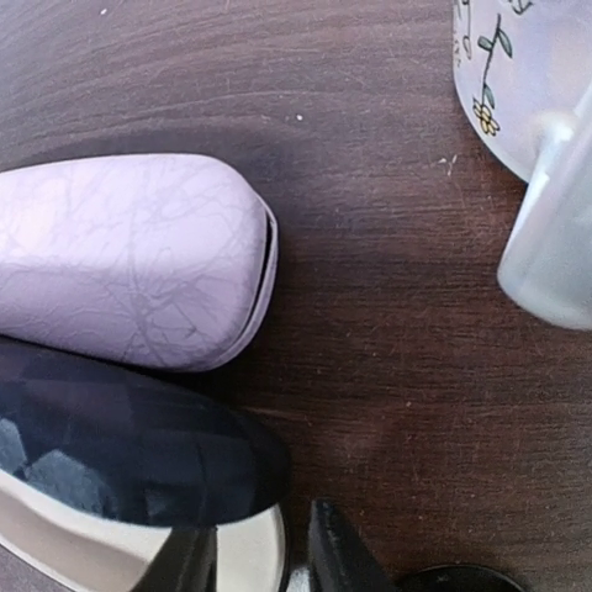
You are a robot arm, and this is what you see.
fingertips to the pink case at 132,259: 0.071 m
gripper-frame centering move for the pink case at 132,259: left: 0.032 m; up: 0.054 m
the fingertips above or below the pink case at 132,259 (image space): below
